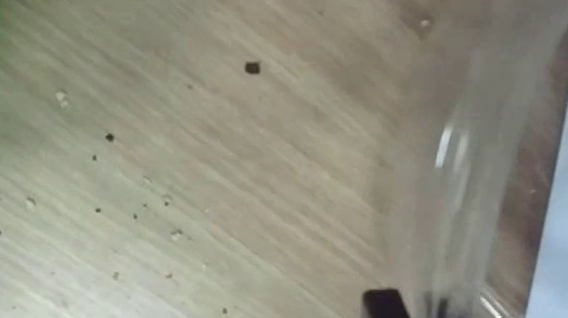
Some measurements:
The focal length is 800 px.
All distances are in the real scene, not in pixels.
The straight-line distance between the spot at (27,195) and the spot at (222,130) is six centimetres.
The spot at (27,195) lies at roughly twenty-four centimetres from the camera.
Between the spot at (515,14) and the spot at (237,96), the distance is eight centimetres.
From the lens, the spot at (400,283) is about twenty-four centimetres away.
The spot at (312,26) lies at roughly twenty-two centimetres from the camera.
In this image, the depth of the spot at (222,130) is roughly twenty-three centimetres.
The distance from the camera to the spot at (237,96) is twenty-three centimetres.
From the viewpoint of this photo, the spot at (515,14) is twenty-one centimetres away.
